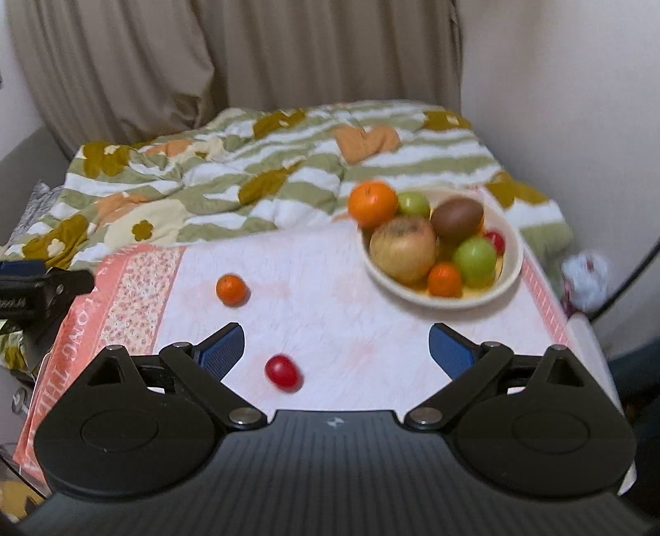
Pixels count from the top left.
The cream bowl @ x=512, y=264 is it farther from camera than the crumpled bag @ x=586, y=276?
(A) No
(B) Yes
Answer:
A
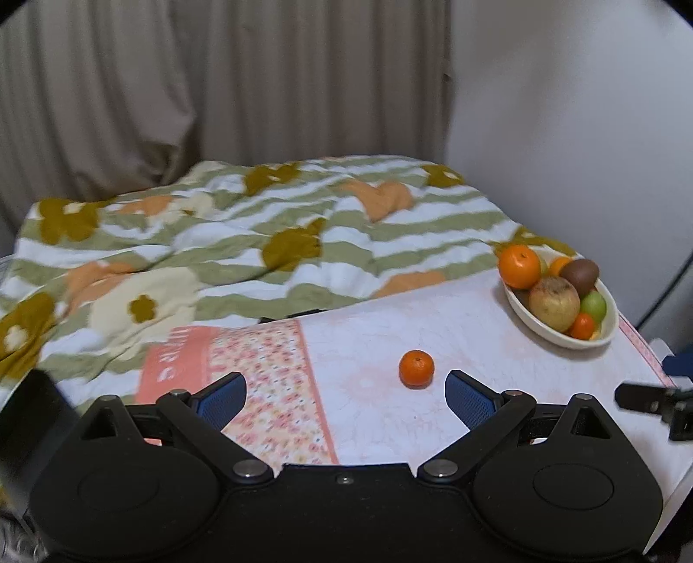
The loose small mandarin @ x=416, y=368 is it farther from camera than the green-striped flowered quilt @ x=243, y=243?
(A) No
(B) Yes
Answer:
A
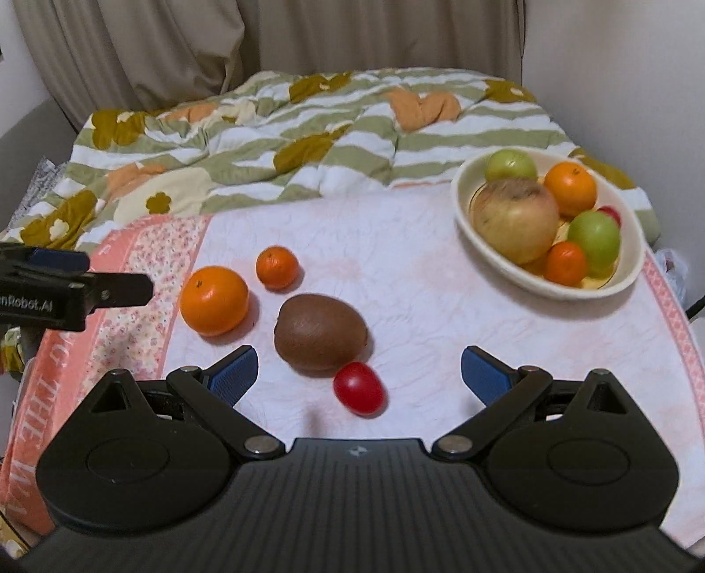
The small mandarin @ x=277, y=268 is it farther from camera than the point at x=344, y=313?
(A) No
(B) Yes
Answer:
B
